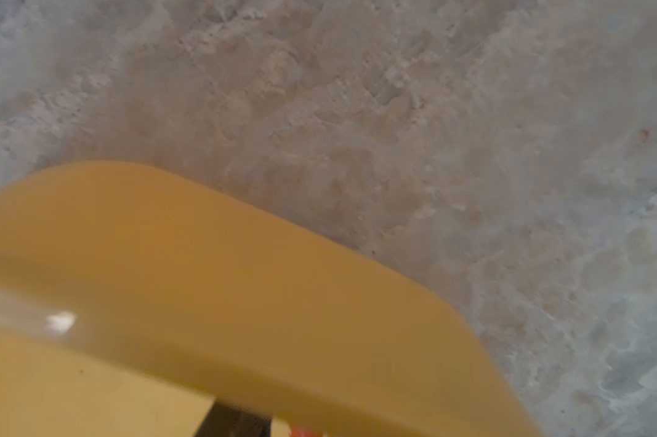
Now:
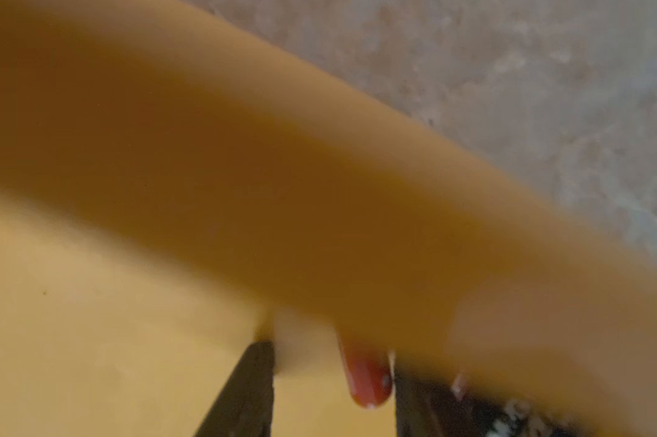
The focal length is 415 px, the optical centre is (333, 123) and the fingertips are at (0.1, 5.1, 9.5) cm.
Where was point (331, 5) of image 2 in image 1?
[300, 181]
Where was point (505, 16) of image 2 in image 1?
[418, 183]
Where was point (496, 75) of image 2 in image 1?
[416, 220]
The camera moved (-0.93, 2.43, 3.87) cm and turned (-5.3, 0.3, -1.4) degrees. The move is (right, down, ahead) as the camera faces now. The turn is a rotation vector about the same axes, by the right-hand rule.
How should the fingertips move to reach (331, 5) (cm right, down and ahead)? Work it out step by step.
Match in image 1: (300, 181)
Lens distortion: small, but non-square pixels can throw off triangulation
Estimated depth ≈ 7.6 cm
Right of the camera ≈ 0.0 cm
Down from the camera ≈ -2.0 cm
Offset = (right, down, depth) − fingertips = (0.0, -2.0, 7.6) − (0.1, 5.1, 9.5) = (-0.1, -7.1, -1.9) cm
Between the fingers? no
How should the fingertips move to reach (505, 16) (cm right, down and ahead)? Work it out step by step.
Match in image 1: (418, 183)
Lens distortion: small, but non-square pixels can throw off triangulation
Estimated depth ≈ 7.8 cm
Right of the camera = (x − centre x) × depth / focal length = (505 − 333) × 7.8 / 415 = 3.2 cm
Down from the camera = (y − centre y) × depth / focal length = (16 − 123) × 7.8 / 415 = -2.0 cm
Offset = (right, down, depth) − fingertips = (3.2, -2.0, 7.8) − (0.1, 5.1, 9.5) = (3.1, -7.1, -1.7) cm
Between the fingers? no
